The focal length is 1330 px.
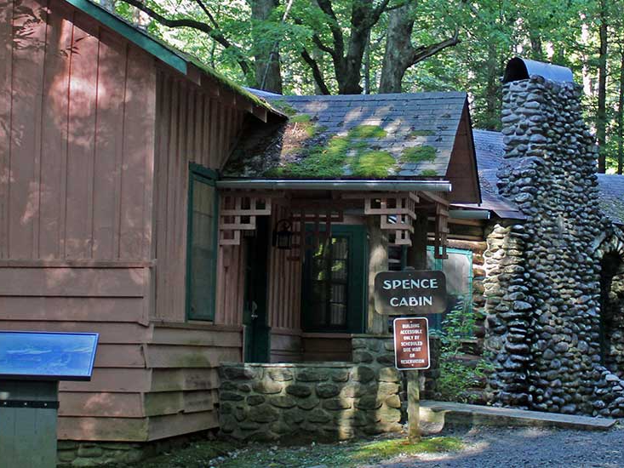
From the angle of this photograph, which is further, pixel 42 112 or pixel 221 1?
pixel 221 1

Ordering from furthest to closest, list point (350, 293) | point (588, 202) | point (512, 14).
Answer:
point (512, 14), point (588, 202), point (350, 293)

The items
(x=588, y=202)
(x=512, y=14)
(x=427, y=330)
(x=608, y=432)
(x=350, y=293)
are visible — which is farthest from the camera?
(x=512, y=14)

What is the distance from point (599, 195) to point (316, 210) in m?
10.4

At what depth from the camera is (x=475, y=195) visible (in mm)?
15115

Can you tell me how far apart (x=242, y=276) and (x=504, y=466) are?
3948 mm

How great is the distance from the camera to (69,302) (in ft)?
35.6

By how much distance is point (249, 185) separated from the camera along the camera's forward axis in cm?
1235

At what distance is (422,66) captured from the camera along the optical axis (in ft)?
116

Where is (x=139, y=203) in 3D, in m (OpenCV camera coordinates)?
(-1.40, -0.25, 10.84)

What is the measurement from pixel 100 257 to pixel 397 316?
2519mm

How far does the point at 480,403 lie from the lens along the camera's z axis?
17800mm

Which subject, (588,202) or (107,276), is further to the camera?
(588,202)

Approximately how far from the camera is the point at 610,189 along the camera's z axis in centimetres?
2330

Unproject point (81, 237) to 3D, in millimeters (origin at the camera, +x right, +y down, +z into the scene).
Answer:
(-1882, 31, 10885)

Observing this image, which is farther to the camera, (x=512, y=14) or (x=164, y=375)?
(x=512, y=14)

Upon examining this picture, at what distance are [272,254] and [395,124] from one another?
197 cm

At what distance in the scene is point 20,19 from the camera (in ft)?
36.7

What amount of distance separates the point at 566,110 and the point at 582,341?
11.1ft

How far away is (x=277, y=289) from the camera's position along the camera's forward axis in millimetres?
14197

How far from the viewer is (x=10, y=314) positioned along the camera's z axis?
10.9 m

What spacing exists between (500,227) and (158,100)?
8.84 m

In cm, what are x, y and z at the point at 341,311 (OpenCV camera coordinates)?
(34, 88, 1513)
